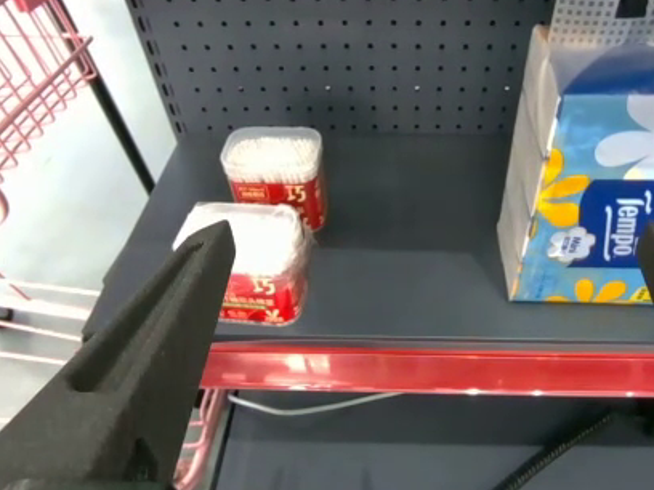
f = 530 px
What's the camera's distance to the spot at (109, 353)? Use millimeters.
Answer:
90 mm.
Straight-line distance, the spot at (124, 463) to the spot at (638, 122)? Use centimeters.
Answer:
32.2 cm.
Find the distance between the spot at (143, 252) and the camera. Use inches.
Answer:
20.1 in.
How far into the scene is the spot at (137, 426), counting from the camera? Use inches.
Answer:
3.2 in.
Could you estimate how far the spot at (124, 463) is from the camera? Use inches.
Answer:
3.0 in.
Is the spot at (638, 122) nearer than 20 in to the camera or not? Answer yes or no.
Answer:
Yes.
